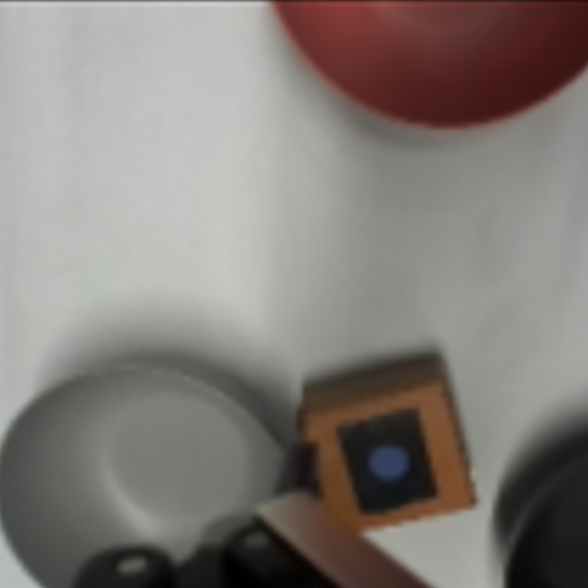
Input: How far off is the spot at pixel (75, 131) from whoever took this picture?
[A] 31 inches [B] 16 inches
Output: B
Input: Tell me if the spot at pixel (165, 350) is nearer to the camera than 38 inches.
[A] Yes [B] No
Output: A
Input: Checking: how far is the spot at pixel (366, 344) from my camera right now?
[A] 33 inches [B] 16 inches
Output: B
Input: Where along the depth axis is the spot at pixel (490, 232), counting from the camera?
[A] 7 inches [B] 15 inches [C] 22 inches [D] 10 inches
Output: B
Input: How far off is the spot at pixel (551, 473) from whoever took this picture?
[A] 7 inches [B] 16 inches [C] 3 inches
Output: B
